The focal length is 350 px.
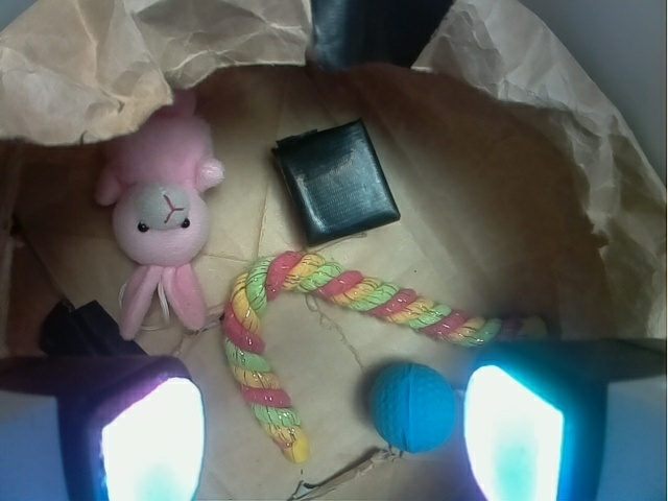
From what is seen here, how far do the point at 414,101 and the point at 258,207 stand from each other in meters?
0.09

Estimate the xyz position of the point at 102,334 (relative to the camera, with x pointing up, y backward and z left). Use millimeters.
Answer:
(-35, -150, 97)

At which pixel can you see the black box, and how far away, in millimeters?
[336,180], 151 millimeters

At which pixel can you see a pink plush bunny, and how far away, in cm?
[162,220], 12.6 cm

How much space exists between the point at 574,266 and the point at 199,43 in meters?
0.15

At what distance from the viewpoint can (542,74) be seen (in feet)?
0.29

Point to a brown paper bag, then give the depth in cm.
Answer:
[501, 209], 15.9 cm

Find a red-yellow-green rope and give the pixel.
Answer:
(317,276)

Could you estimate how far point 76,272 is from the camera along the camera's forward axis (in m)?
0.15

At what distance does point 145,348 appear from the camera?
0.510 ft

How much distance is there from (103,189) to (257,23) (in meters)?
0.10

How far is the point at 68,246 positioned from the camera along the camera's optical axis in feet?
0.49

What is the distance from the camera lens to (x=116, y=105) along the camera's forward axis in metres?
0.07

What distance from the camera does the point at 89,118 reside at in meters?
0.06

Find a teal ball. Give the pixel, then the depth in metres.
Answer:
(415,407), 0.153 metres

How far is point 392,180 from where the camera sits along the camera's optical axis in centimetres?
17.8

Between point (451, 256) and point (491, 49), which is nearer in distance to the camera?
point (491, 49)

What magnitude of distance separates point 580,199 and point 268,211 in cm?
12.6

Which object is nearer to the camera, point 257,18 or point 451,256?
point 257,18

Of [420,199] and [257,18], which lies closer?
[257,18]

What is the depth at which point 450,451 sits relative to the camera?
0.19 m

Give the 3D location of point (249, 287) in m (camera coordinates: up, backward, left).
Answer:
(-0.014, -0.149, 0.029)
